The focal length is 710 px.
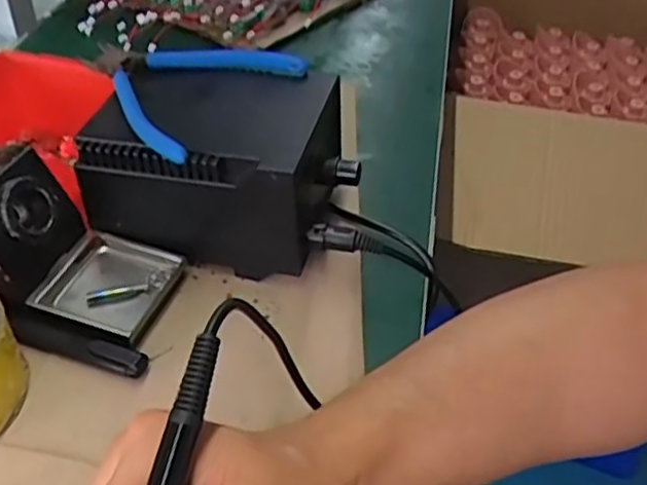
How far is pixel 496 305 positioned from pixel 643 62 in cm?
80.3

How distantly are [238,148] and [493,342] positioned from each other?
0.186 metres

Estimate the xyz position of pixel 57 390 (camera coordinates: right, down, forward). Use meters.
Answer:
(-0.143, 0.080, 0.376)

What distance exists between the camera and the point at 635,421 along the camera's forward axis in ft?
1.178

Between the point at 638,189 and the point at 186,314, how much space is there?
0.693 metres

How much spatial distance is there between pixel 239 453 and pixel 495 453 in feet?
0.434

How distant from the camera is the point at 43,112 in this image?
541mm

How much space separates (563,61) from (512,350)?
31.74 inches

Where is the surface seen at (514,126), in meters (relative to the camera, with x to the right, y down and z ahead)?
(0.217, -0.131, 0.819)

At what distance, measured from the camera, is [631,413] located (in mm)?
356

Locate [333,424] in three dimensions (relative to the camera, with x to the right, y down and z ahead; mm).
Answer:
(4, 78, 304)

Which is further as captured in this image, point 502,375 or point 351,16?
point 351,16

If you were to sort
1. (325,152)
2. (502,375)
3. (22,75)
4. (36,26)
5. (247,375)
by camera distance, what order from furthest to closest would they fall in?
(36,26)
(22,75)
(325,152)
(247,375)
(502,375)

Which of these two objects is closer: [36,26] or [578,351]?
[578,351]

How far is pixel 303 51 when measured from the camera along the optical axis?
693 mm

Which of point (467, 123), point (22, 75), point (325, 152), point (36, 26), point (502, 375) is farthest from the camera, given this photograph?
point (467, 123)

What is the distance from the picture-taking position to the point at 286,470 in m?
0.262

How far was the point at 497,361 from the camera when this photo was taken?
33.5 cm

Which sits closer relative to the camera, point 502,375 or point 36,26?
point 502,375

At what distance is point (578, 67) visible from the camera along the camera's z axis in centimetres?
104.4

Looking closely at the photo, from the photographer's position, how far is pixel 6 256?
1.264 ft

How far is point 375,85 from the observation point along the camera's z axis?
0.651 meters

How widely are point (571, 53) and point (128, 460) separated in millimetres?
964
